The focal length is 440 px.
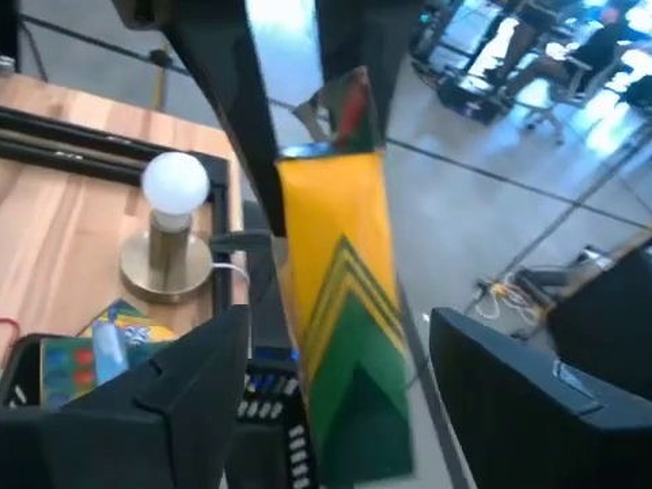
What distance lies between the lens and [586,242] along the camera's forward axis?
11.144ft

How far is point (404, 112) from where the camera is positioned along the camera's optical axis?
371.1 cm

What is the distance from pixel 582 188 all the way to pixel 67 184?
465.4 cm

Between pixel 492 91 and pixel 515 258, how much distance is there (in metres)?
2.311

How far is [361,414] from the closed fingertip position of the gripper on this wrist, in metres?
0.031

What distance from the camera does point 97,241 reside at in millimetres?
476

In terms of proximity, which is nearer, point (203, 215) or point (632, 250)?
point (203, 215)

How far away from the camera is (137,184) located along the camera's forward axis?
1.825ft

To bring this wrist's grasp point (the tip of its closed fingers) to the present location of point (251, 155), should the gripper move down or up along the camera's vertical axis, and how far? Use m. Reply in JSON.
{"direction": "up", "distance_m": 0.042}

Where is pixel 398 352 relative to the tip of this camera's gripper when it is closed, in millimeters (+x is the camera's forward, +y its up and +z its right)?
(7, -9, 14)

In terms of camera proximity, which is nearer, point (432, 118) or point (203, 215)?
point (203, 215)

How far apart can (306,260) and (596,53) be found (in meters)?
5.310

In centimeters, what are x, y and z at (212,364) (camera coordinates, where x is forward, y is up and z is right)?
(7.5, -2.1, -2.0)

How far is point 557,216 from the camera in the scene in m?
3.565

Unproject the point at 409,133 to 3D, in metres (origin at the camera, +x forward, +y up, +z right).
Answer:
(3.426, 0.852, 0.639)

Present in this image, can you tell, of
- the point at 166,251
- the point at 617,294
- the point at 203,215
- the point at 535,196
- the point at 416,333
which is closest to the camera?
the point at 166,251

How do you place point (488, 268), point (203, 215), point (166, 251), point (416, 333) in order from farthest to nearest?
1. point (488, 268)
2. point (416, 333)
3. point (203, 215)
4. point (166, 251)

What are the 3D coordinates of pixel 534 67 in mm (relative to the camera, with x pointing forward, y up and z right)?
(4412, 1745, 2049)

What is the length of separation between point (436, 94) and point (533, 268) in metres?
2.271

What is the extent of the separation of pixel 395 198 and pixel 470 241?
1.719ft

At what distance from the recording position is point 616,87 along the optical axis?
14.885 ft

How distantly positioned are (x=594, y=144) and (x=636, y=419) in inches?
226.34

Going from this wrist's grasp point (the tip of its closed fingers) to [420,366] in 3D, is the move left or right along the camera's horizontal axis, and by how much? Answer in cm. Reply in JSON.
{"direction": "right", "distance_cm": 37.3}

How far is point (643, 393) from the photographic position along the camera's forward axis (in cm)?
191.9

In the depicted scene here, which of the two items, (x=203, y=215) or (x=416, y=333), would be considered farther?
(x=416, y=333)

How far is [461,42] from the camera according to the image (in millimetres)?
4579

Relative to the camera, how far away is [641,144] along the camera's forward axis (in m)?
4.529
